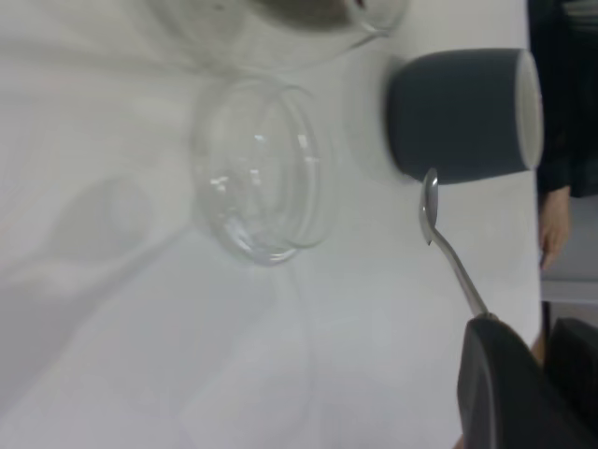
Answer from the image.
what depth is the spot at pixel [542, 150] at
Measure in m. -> 1.183
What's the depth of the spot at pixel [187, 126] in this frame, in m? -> 0.235
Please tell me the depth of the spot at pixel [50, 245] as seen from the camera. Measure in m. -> 0.183
